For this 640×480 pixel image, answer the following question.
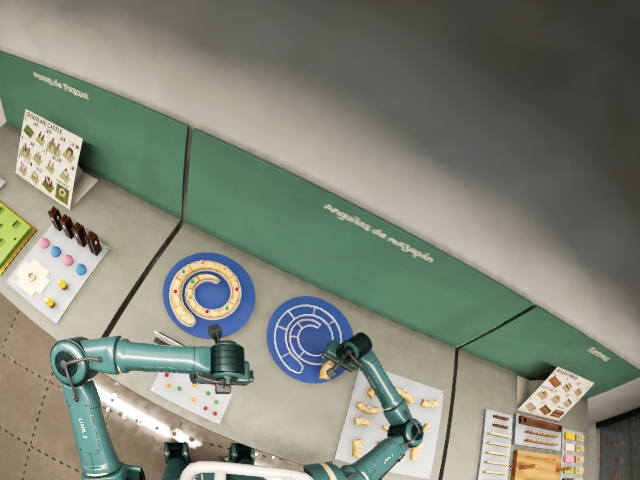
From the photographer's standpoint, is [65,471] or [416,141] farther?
[65,471]

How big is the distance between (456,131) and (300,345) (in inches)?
33.15

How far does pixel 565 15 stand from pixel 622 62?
17.6 cm

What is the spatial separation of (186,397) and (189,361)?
0.498m

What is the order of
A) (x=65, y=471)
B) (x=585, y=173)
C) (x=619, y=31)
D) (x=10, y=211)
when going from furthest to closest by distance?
(x=65, y=471) → (x=10, y=211) → (x=585, y=173) → (x=619, y=31)

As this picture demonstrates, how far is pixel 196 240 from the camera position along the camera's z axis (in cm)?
119.6

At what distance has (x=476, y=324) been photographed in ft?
3.858

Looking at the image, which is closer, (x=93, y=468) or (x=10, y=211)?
(x=93, y=468)

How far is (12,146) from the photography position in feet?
3.442

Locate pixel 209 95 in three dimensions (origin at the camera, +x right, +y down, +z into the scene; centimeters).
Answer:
(-30.4, -39.8, 79.8)

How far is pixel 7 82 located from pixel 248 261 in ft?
4.922

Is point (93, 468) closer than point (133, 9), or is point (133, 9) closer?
point (93, 468)

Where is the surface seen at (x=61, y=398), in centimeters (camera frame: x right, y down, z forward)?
(-143.6, 88.1, 124.4)

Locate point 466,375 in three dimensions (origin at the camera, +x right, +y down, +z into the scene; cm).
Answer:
(66.3, 61.3, 127.8)

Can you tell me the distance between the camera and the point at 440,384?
3.967 ft

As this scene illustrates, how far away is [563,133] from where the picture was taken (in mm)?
585

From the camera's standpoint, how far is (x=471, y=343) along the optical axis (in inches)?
50.73

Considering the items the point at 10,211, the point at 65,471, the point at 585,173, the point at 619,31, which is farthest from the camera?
the point at 65,471

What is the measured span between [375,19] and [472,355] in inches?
55.81

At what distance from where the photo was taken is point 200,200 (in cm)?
110.0

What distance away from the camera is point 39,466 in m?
0.961

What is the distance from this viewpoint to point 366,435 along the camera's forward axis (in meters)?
0.984

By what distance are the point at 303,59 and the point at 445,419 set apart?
1.353m
